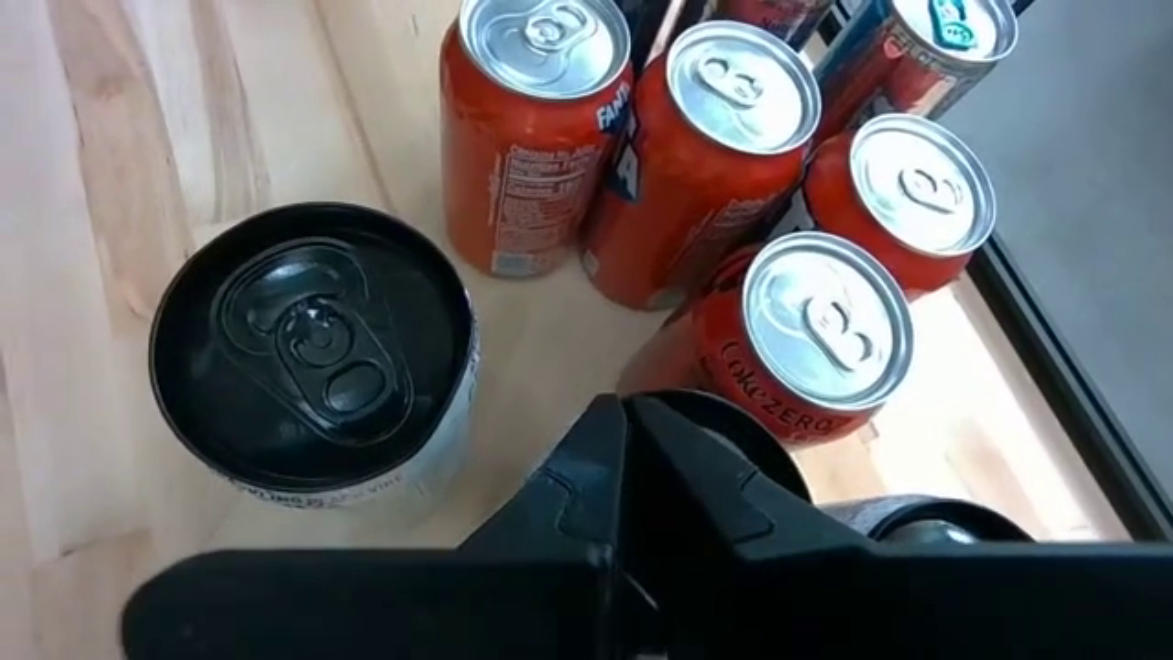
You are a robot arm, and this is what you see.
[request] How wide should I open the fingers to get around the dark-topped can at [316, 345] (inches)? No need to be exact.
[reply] about 2 in
